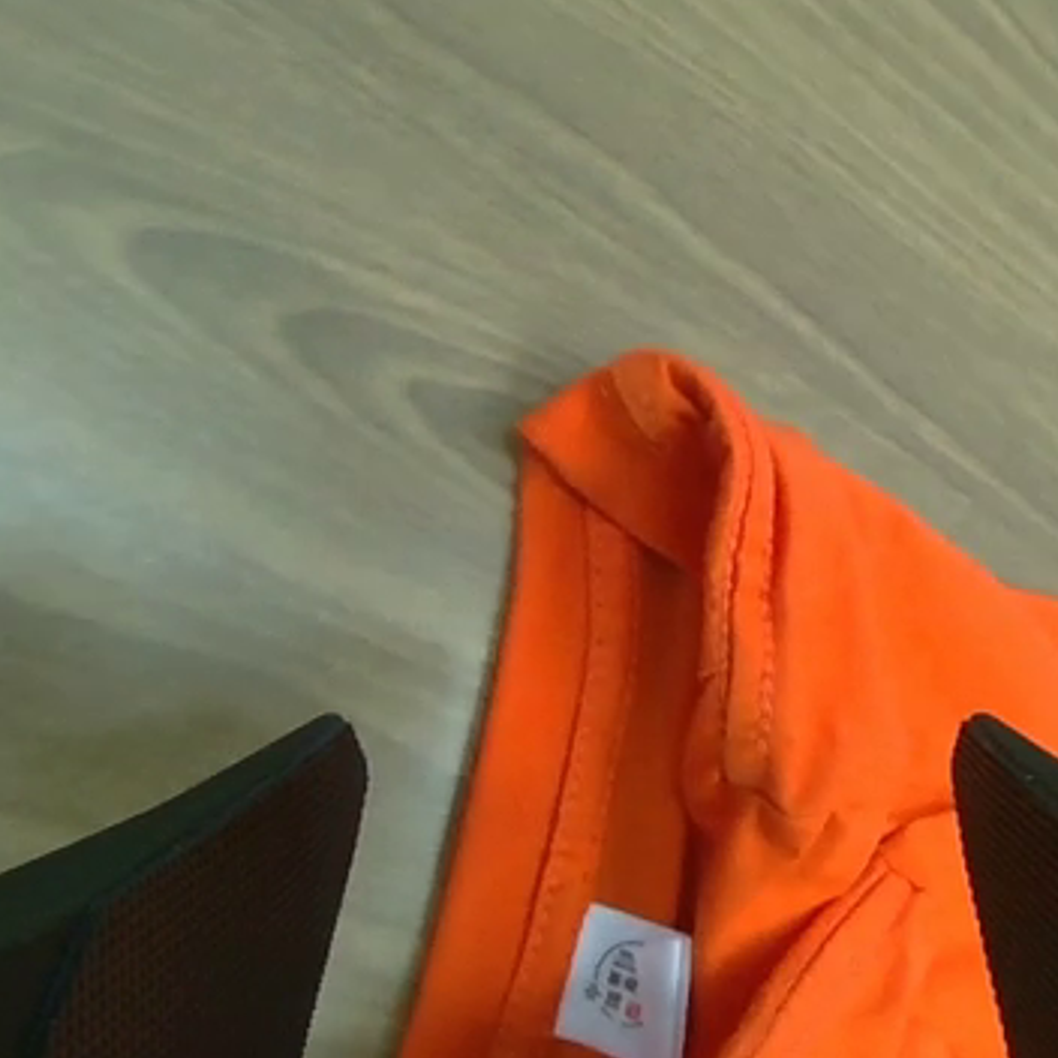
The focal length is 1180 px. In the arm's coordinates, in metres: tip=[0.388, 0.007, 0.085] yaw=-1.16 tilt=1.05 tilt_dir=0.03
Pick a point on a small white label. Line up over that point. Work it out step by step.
Small white label: at (626, 993)
Going straight down, the gripper lands at: (452, 709)
Error right in the picture ≈ 0.031 m
Error up in the picture ≈ -0.053 m
Picture right, in the arm's axes = (cos(yaw), sin(yaw)) = (cos(-1.16), sin(-1.16)) = (0.399, -0.917)
Picture up, in the arm's axes = (-sin(yaw), cos(yaw)) = (0.917, 0.399)
Move = error right · picture right + error up · picture up = 0.031 · (0.399, -0.917) + (-0.053) · (0.917, 0.399) = (-0.036, -0.050) m
New position = tip + move = (0.388, 0.007) + (-0.036, -0.050) = (0.352, -0.043) m
Length of the move = √((-0.036)² + (-0.050)²) = 0.062 m
Lined up before moving (within 0.02 m)? 0.062 ≥ 0.02, so no
